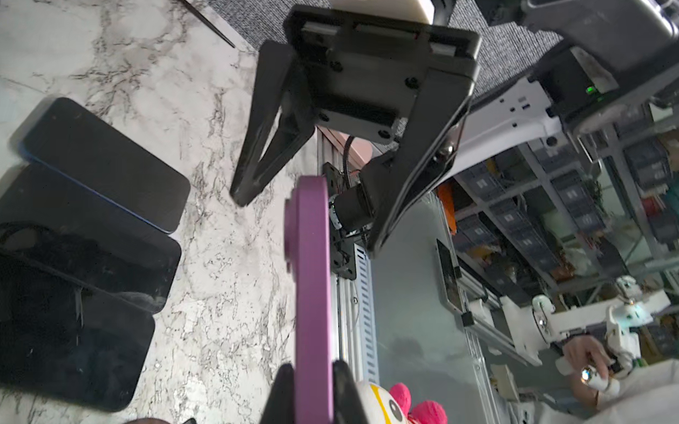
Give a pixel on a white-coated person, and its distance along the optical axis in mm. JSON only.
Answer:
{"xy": [672, 422], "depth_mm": 895}

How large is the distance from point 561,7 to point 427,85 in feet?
0.459

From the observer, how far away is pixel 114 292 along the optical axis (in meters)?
0.290

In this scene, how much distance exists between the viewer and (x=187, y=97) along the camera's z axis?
1.463 ft

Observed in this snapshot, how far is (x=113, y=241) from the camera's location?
30.2 cm

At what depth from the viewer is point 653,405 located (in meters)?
0.929

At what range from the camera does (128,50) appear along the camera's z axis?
15.49 inches

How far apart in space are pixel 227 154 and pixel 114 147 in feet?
0.512

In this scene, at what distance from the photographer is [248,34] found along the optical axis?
68.1cm

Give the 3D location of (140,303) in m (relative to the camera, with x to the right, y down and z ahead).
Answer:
(-0.172, 0.073, 0.304)

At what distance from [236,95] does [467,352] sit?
2.316 ft

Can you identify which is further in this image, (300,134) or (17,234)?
(17,234)

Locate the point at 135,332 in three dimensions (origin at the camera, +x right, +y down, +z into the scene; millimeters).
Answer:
(-170, 92, 294)

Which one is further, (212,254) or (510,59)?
(510,59)

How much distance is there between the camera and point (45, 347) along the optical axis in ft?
0.791

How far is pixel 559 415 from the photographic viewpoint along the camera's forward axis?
1023 mm

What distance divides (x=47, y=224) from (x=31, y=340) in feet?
0.261

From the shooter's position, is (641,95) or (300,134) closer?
(300,134)
